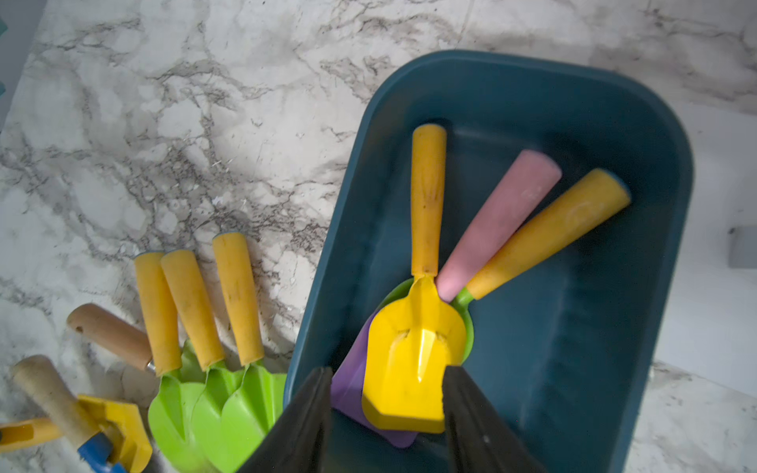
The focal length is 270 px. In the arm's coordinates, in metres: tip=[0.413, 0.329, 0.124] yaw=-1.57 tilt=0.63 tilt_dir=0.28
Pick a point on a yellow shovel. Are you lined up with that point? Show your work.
Yellow shovel: pixel (413, 360)
Spot straight below the gripper: (403, 339)
Gap right in the image ≈ 0.006 m
Gap up in the image ≈ -0.012 m
Image right, in the arm's axes = (cos(yaw), sin(yaw)) = (cos(-1.57), sin(-1.57)) = (0.001, -1.000)
Image up, in the arm's axes = (-sin(yaw), cos(yaw)) = (1.000, 0.001)
Move = gap right * image right + gap up * image up = 0.006 * (0.001, -1.000) + (-0.012) * (1.000, 0.001) = (-0.012, -0.006) m
New position = tip + move = (0.413, 0.329) + (-0.012, -0.006) = (0.401, 0.323) m
Distance to move = sqrt((-0.012)^2 + (-0.006)^2) = 0.013 m
Lined up (within 0.02 m)? 0.013 < 0.02, so yes
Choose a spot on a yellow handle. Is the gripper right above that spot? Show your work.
Yellow handle: pixel (549, 233)
Spot straight below the gripper: (403, 339)
Gap right in the image ≈ 0.085 m
Gap up in the image ≈ 0.060 m
Image right, in the arm's axes = (cos(yaw), sin(yaw)) = (cos(-1.57), sin(-1.57)) = (0.001, -1.000)
Image up, in the arm's axes = (-sin(yaw), cos(yaw)) = (1.000, 0.001)
Move = gap right * image right + gap up * image up = 0.085 * (0.001, -1.000) + 0.060 * (1.000, 0.001) = (0.060, -0.085) m
New position = tip + move = (0.413, 0.329) + (0.060, -0.085) = (0.473, 0.244) m
Distance to move = sqrt(0.060^2 + (-0.085)^2) = 0.104 m
Lined up (within 0.02 m)? 0.104 >= 0.02, so no
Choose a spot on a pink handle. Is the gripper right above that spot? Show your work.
Pink handle: pixel (499, 221)
Spot straight below the gripper: (403, 339)
Gap right in the image ≈ 0.058 m
Gap up in the image ≈ 0.067 m
Image right, in the arm's axes = (cos(yaw), sin(yaw)) = (cos(-1.57), sin(-1.57)) = (0.001, -1.000)
Image up, in the arm's axes = (-sin(yaw), cos(yaw)) = (1.000, 0.001)
Move = gap right * image right + gap up * image up = 0.058 * (0.001, -1.000) + 0.067 * (1.000, 0.001) = (0.067, -0.058) m
New position = tip + move = (0.413, 0.329) + (0.067, -0.058) = (0.480, 0.271) m
Distance to move = sqrt(0.067^2 + (-0.058)^2) = 0.089 m
Lined up (within 0.02 m)? 0.089 >= 0.02, so no
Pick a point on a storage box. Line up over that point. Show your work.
Storage box: pixel (614, 328)
Spot straight below the gripper: (403, 339)
Gap right in the image ≈ 0.109 m
Gap up in the image ≈ 0.013 m
Image right, in the arm's axes = (cos(yaw), sin(yaw)) = (cos(-1.57), sin(-1.57)) = (0.001, -1.000)
Image up, in the arm's axes = (-sin(yaw), cos(yaw)) = (1.000, 0.001)
Move = gap right * image right + gap up * image up = 0.109 * (0.001, -1.000) + 0.013 * (1.000, 0.001) = (0.013, -0.109) m
New position = tip + move = (0.413, 0.329) + (0.013, -0.109) = (0.426, 0.220) m
Distance to move = sqrt(0.013^2 + (-0.109)^2) = 0.110 m
Already lined up (within 0.02 m)? 0.110 >= 0.02, so no
